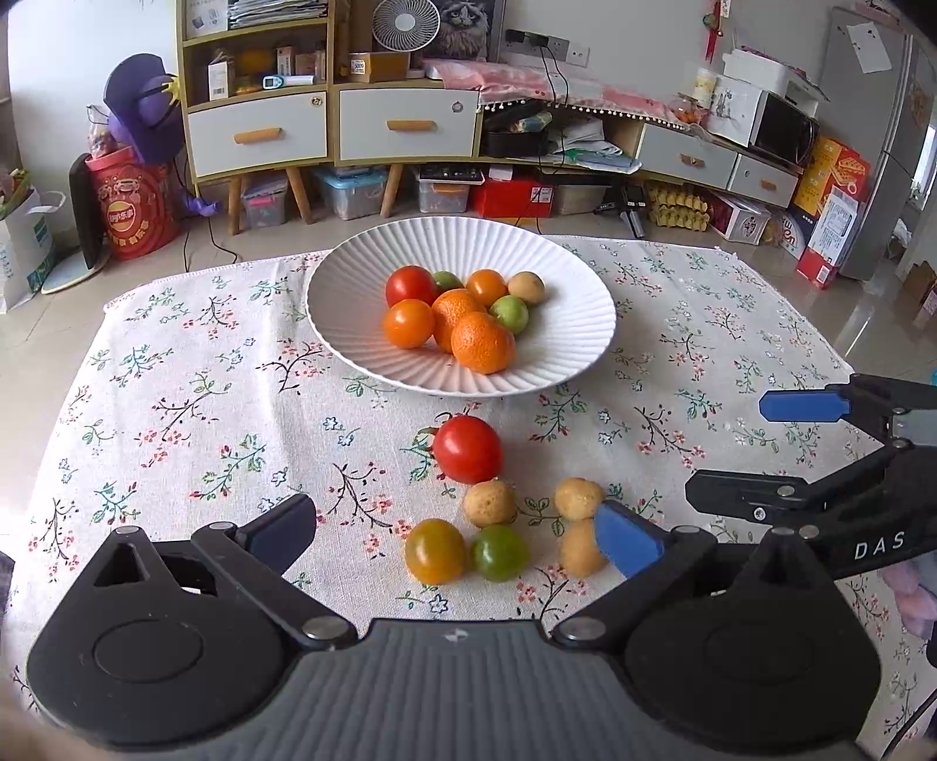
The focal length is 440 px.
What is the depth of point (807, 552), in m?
0.067
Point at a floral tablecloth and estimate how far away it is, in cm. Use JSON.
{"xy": [175, 381], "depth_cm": 25.7}
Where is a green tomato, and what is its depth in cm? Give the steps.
Position in the image: (498, 552)
Edge pixels: (480, 574), (517, 534)
Span in the image = √((517 - 480)² + (574 - 534)²) = 54 px
True span ≈ 2.4 cm
Depth = focal length · true span / span in the image = 440 · 2.4 / 54 = 19.6 cm
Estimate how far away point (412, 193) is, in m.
1.181
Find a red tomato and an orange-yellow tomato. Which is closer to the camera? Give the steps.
Red tomato: at (467, 449), depth ≈ 20.9 cm
Orange-yellow tomato: at (435, 551), depth ≈ 17.8 cm
Depths: 17.8 < 20.9
Answer: orange-yellow tomato
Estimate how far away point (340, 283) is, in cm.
28.9
